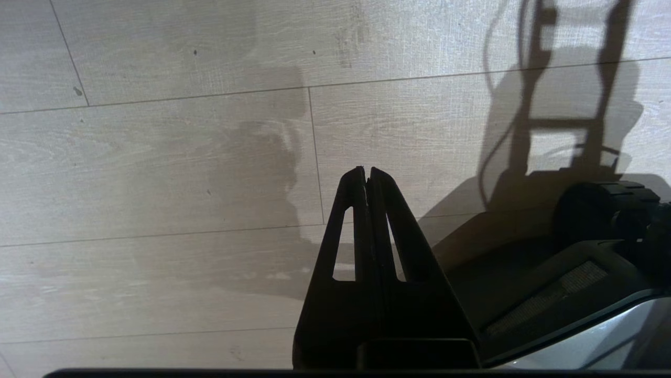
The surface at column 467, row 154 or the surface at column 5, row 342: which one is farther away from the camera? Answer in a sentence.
In terms of distance to the camera, between the surface at column 467, row 154 and the surface at column 5, row 342 the larger belongs to the surface at column 5, row 342.
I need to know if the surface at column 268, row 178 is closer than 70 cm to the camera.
yep
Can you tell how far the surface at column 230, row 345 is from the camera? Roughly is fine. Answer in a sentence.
The camera's distance to the surface at column 230, row 345 comes out to 60 cm.
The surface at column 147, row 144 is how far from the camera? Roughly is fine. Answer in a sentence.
The scene depth at the surface at column 147, row 144 is 46 cm.
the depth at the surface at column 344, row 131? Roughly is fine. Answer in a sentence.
In this image, the depth of the surface at column 344, row 131 is roughly 45 cm.
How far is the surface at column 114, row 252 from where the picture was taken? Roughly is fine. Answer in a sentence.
From the viewpoint of this photo, the surface at column 114, row 252 is 53 cm away.
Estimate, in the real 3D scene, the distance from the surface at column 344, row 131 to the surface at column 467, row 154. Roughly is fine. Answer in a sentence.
The direct distance between the surface at column 344, row 131 and the surface at column 467, row 154 works out to 17 cm.
